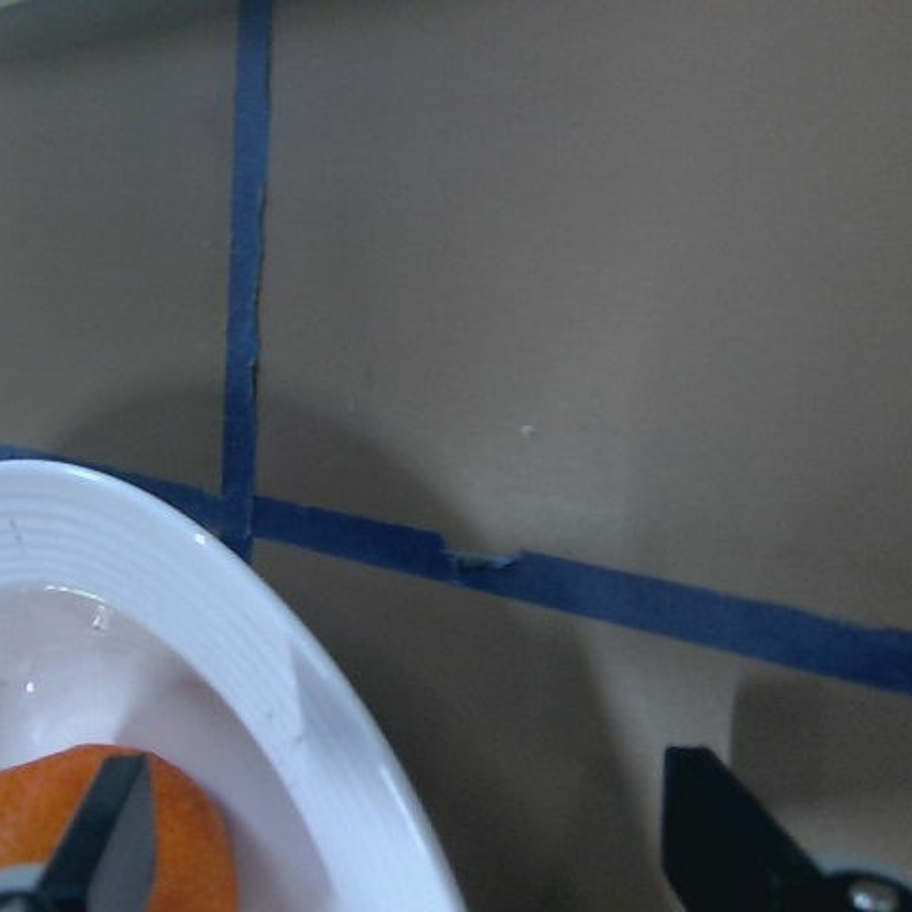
> How far must you still advance to be level with the orange at <10, 817>?
2.0 centimeters or so.
> What's the left/right, up/down, in/out move that gets the jaws onto the plate at <38, 608>?
The plate at <38, 608> is 8.4 centimeters to the left, 1.7 centimeters up and 5.5 centimeters forward.
> Operator question: how far should I jog the arm left/right and up/down to center on the orange at <10, 817>?
Approximately 8.0 centimeters to the left and 1.8 centimeters down.
